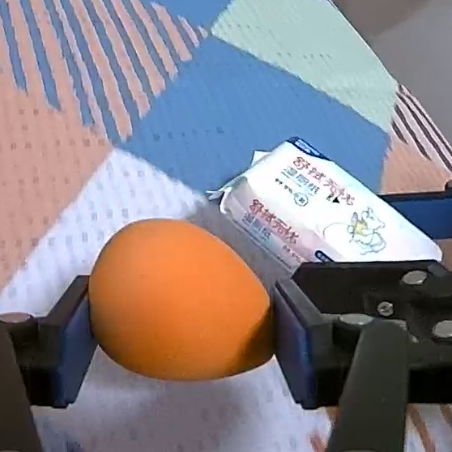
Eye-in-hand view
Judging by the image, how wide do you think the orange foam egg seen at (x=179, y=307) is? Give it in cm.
4.2
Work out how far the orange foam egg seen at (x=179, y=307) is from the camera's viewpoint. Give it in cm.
12.9
